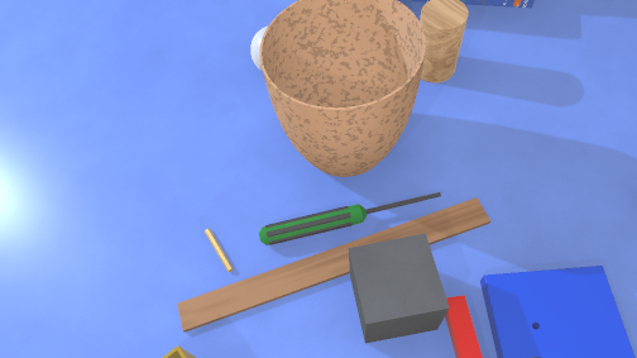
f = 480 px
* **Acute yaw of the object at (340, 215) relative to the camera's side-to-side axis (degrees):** 13 degrees
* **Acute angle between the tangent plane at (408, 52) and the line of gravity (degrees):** 3 degrees
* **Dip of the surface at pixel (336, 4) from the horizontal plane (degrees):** 89 degrees
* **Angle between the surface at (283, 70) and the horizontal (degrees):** 84 degrees
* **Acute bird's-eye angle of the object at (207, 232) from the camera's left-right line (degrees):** 57 degrees
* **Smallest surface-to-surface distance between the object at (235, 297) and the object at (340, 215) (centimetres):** 0.8 centimetres
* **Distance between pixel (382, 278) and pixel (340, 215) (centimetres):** 6.2 centimetres
